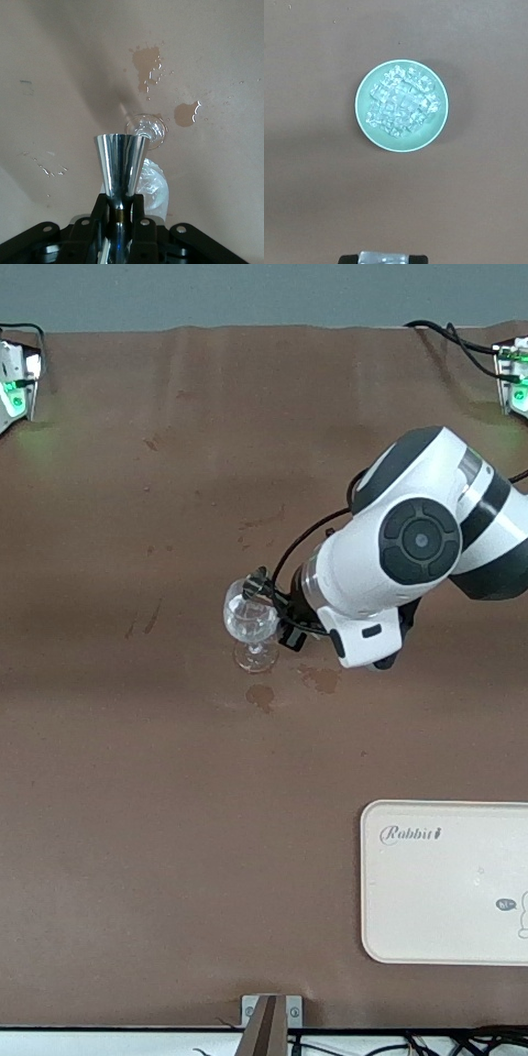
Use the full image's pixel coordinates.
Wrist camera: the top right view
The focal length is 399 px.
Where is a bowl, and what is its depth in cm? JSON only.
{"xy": [367, 125], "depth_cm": 59.3}
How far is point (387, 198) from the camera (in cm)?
65.2
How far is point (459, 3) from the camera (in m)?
0.593
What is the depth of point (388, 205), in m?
0.654
